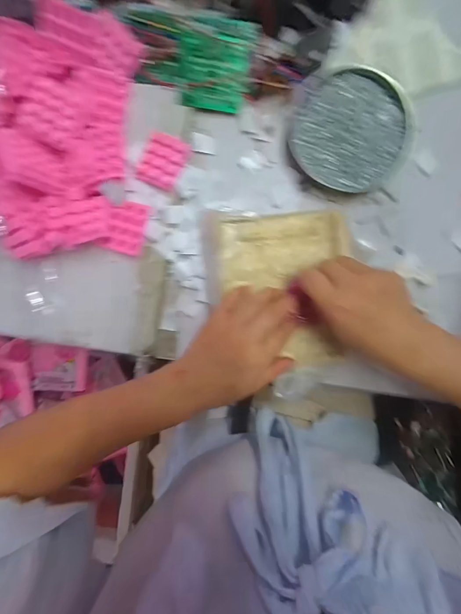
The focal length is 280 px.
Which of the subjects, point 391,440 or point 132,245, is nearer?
point 132,245

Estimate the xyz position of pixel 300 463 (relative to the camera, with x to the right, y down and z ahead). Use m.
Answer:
(0.067, 0.150, 0.270)

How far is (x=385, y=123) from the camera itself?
1.064 feet

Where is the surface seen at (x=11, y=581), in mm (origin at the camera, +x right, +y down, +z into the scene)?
(-142, 178, 183)

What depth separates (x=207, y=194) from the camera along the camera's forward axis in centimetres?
34.0

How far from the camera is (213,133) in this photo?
1.101 feet

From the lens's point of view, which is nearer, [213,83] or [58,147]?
[58,147]

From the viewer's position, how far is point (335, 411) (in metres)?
0.434

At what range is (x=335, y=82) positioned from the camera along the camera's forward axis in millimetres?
318

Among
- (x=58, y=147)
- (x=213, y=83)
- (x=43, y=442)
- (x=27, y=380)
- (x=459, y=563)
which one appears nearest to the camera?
(x=459, y=563)

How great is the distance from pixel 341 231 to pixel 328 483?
25.7 cm

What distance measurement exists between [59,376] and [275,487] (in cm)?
61.2

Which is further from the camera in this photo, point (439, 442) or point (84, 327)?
point (439, 442)

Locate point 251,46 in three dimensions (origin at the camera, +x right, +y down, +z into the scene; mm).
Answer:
(23, -289, 313)

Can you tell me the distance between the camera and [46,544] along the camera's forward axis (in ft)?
0.720

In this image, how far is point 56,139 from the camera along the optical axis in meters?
0.286

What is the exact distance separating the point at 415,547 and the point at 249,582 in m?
0.127

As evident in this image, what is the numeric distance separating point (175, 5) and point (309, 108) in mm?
186

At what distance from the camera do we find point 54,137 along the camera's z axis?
28.4 cm

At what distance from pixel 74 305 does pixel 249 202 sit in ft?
0.805

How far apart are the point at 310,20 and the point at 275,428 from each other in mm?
464

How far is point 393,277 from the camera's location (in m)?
0.262

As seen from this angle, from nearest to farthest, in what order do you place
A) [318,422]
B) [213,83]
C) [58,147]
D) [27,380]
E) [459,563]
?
[459,563], [58,147], [213,83], [318,422], [27,380]
